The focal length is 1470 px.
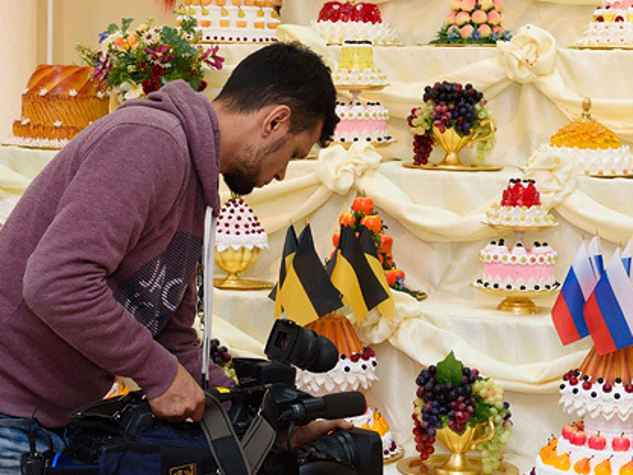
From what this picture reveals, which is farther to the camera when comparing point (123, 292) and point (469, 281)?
point (469, 281)

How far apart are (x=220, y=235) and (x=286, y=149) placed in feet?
6.14

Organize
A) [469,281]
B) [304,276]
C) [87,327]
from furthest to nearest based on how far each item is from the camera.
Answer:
[469,281]
[304,276]
[87,327]

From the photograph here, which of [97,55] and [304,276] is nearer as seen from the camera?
[304,276]

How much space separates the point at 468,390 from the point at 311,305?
0.42 m

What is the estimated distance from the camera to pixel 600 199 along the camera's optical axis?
4.08 m

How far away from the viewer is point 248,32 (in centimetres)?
486

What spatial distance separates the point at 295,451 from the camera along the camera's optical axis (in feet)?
7.86

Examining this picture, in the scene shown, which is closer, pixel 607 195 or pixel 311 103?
pixel 311 103

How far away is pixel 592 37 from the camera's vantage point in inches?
179

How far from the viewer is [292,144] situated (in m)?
2.36

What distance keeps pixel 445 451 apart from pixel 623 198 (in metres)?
0.87

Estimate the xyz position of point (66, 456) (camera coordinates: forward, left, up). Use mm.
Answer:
(2253, 385, -336)

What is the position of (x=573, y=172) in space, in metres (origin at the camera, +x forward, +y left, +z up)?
(4.01, -0.69, 0.18)

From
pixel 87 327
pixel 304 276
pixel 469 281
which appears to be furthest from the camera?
pixel 469 281

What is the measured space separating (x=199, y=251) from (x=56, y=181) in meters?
0.28

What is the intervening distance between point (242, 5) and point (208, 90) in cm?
33

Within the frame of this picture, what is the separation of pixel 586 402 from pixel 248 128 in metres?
1.34

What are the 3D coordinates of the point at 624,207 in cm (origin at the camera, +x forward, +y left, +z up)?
(406, -84, 8)

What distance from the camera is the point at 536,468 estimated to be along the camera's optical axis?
342 centimetres

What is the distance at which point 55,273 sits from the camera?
6.90 ft

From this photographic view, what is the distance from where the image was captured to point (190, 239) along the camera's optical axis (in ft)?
7.75

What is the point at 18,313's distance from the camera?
2292 mm
